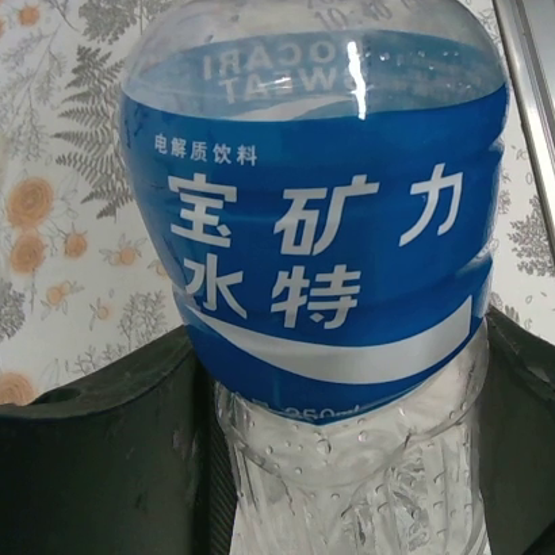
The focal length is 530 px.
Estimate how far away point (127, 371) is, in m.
0.088
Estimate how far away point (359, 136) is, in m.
0.060
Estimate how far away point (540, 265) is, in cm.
33.6
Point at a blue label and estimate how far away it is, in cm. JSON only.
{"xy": [322, 236], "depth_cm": 6.3}
